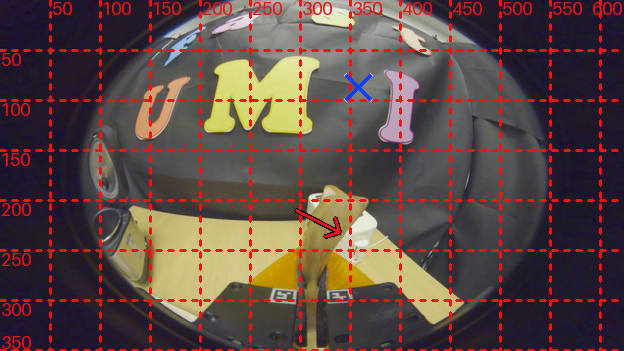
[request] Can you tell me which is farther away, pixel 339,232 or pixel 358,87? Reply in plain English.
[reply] For pixel 339,232 versus pixel 358,87, the deeper object is pixel 358,87.
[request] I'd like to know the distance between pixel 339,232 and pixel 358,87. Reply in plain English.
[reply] Measured in 3D, the distance from pixel 339,232 to pixel 358,87 is 50.1cm.
